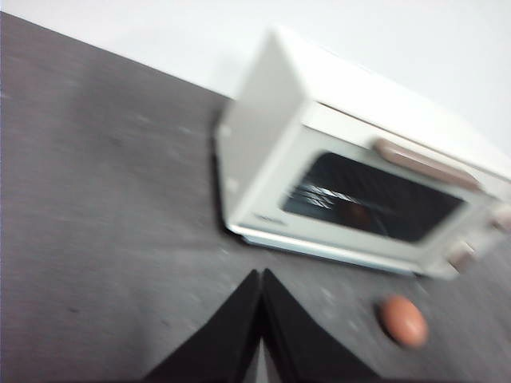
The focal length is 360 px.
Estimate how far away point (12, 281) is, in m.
0.283
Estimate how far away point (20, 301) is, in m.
0.276
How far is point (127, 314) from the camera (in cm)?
30.7
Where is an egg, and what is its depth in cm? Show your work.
Position in the image: (403, 321)
Edges: (384, 332), (420, 312)
Apparent size = √((420 − 384)² + (332 − 312)²) = 41 px
Actual size ≈ 5.0 cm
Distance from the camera = focal length × actual size / apparent size = 360 × 5.0 / 41 = 43.9 cm
